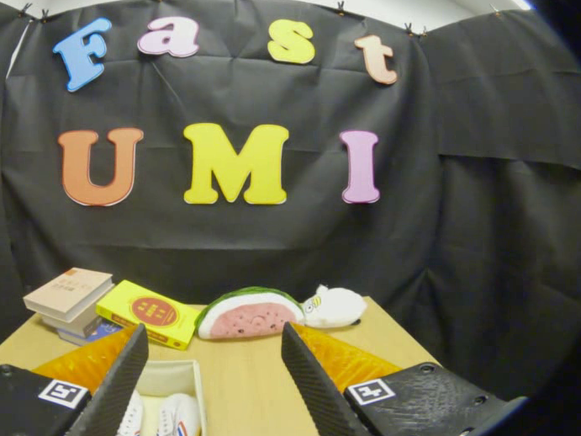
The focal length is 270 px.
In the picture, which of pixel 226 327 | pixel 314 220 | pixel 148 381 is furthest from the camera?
pixel 314 220

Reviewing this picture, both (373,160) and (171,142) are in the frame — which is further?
(373,160)

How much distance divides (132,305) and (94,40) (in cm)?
118.3

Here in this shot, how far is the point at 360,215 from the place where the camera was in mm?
1054

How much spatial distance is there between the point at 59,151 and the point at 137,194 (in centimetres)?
39.9

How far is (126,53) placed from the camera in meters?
0.718

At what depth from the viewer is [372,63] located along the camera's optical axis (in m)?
0.980

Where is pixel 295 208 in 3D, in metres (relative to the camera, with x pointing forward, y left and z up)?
(0.976, -0.019, 0.039)

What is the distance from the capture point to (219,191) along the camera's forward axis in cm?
90.8

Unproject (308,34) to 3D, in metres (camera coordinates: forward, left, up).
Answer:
(0.902, -0.143, 0.885)

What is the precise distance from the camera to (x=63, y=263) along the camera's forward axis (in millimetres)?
743

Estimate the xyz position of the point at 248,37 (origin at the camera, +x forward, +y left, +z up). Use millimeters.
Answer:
(843, 110, 821)

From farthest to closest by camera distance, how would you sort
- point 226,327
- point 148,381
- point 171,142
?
1. point 171,142
2. point 226,327
3. point 148,381

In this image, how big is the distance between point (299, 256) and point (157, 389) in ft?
2.411

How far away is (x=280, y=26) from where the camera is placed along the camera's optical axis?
0.867 m

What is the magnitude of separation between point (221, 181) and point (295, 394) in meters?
0.772

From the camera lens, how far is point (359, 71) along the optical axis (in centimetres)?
97.2

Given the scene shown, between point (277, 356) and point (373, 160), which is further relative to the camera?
point (373, 160)

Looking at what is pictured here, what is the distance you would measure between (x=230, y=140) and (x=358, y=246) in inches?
26.59

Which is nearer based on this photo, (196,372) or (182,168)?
(196,372)

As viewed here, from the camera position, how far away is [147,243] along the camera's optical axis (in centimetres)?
84.6

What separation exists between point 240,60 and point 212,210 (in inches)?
26.36

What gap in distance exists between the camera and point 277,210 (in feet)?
3.162
